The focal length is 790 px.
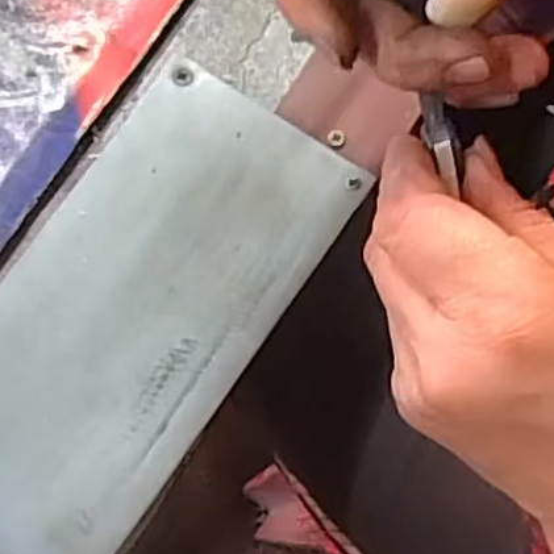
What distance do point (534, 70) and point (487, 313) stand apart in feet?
0.24

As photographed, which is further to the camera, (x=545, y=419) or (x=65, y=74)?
(x=65, y=74)

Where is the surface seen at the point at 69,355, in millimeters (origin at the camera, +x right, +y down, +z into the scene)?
(-77, 29, 285)

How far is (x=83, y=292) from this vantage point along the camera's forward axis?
293 millimetres

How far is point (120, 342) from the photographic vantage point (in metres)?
0.29

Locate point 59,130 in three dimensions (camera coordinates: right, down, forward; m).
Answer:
(-0.088, -0.058, 0.315)

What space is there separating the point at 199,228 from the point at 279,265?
34 millimetres

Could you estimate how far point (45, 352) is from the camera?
11.20 inches

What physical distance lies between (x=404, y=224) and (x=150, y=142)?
0.13 m

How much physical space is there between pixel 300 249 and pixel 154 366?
0.234 feet

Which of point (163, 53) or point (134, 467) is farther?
point (163, 53)

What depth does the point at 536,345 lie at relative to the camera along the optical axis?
20.1 centimetres

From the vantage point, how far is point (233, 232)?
1.006ft

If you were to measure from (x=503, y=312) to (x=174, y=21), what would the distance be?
199 millimetres

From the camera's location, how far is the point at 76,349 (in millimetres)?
286

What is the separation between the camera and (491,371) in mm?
205

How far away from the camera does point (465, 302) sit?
20.9cm

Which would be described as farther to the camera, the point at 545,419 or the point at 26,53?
the point at 26,53

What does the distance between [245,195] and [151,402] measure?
88 mm

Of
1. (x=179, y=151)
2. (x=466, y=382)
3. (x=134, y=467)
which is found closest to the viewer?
(x=466, y=382)

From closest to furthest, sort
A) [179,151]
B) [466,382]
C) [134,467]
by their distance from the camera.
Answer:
[466,382] → [134,467] → [179,151]

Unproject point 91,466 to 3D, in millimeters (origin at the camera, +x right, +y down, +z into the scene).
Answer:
(-67, 68, 275)

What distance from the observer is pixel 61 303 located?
0.953 feet
